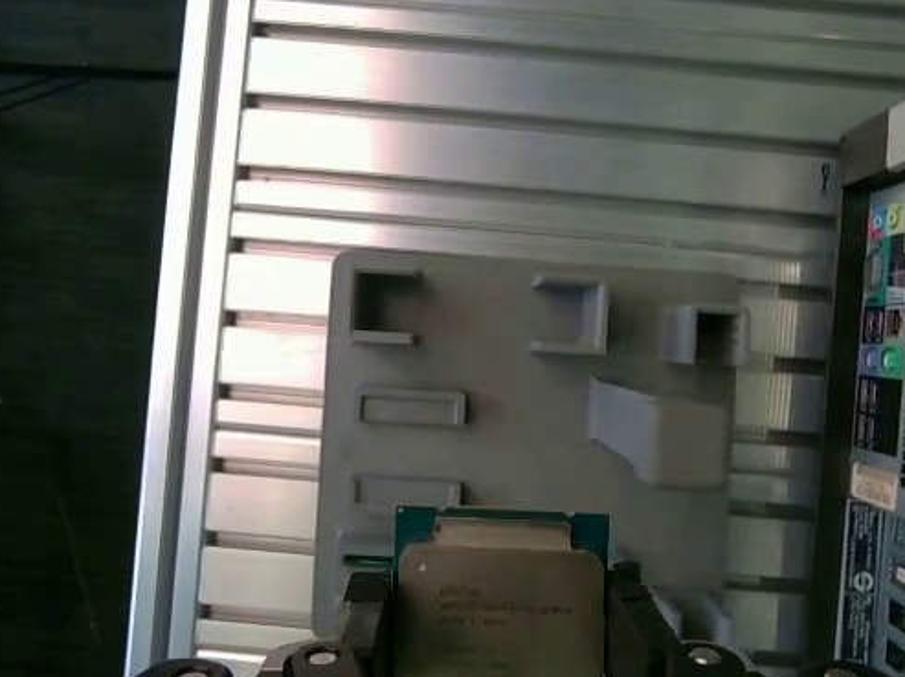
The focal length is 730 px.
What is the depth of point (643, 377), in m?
0.388
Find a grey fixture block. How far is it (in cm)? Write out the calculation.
Location: (674, 439)
Opposite edges: (646, 482), (665, 398)
Apparent span = √((665 − 646)² + (482 − 398)²) = 86 px
True span ≈ 3.0 cm
Depth = focal length × true span ÷ apparent span = 730 × 3.0 ÷ 86 = 25.5 cm
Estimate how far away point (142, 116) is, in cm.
125.6
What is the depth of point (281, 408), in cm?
39.6
